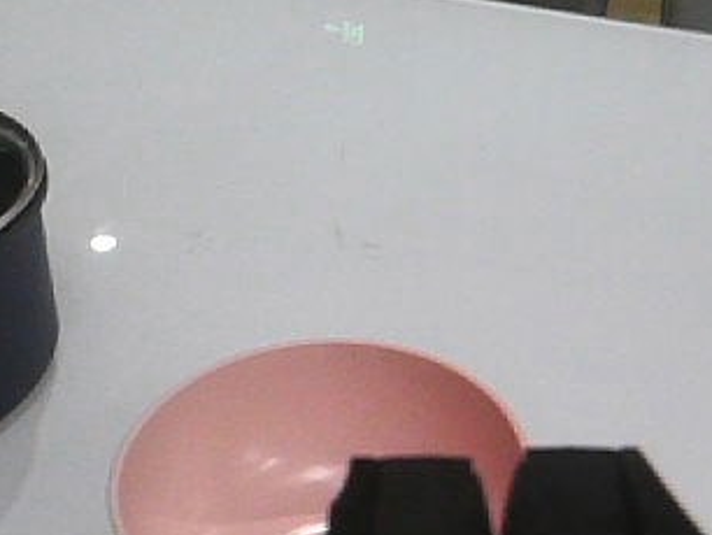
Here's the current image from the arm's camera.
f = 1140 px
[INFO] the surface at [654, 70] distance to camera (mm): 804
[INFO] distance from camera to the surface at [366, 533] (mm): 98
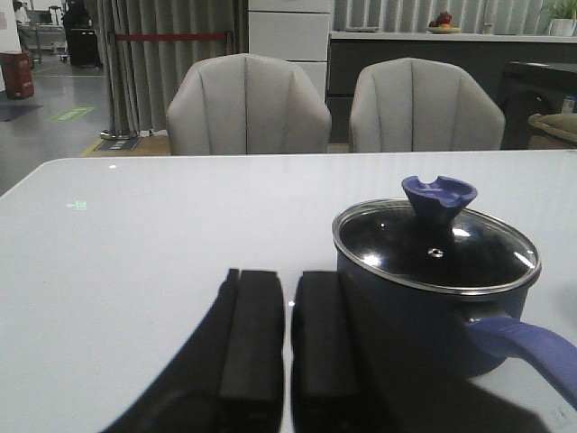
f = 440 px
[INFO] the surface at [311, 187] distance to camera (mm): 761
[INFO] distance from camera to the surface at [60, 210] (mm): 647
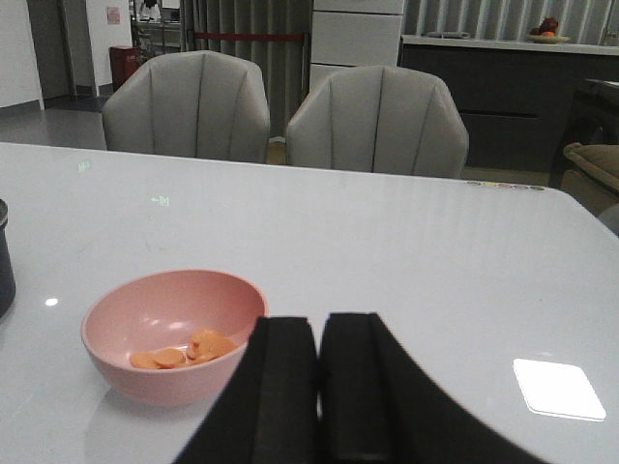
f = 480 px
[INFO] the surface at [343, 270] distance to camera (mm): 557
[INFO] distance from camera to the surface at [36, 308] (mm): 454
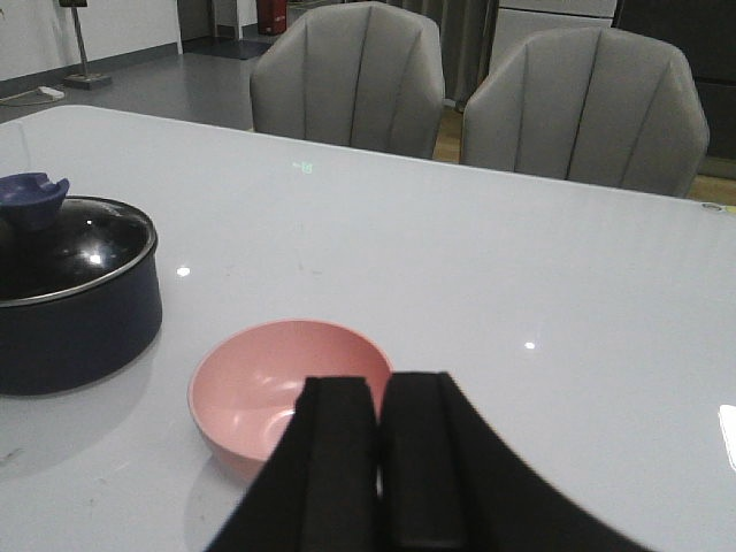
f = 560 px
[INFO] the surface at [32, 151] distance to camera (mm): 869
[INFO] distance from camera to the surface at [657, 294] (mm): 598
